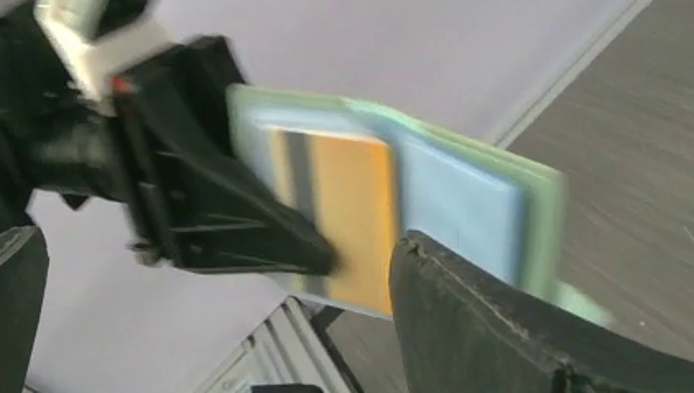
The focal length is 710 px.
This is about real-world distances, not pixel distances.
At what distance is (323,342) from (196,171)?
539 millimetres

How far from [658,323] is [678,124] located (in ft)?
0.658

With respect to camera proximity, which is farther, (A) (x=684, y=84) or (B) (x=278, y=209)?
(A) (x=684, y=84)

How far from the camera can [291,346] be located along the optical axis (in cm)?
84.4

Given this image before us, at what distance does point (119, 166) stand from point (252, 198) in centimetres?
6.9

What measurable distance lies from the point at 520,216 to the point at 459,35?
0.643 metres

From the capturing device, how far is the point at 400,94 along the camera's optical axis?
0.849 metres

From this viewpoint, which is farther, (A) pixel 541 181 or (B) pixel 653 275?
(B) pixel 653 275

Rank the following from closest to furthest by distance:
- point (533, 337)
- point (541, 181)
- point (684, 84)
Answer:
point (533, 337) < point (541, 181) < point (684, 84)

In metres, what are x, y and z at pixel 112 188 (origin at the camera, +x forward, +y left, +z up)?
(0.348, 0.119, 0.004)

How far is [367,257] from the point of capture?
0.300 m

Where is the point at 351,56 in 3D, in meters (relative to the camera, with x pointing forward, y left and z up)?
(0.807, -0.003, 0.158)

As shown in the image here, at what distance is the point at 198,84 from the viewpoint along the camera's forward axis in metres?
0.336

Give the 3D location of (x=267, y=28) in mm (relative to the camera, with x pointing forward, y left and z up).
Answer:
(758, 87, 181)

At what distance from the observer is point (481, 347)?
10.2 centimetres

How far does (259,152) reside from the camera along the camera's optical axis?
312 millimetres

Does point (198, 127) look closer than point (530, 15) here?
Yes

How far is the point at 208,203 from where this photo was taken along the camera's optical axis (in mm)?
325

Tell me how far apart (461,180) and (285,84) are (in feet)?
1.858

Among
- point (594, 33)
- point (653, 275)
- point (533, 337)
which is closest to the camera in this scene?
point (533, 337)

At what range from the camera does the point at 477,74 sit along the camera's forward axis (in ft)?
2.881

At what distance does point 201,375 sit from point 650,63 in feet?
2.040

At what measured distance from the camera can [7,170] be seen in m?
0.385
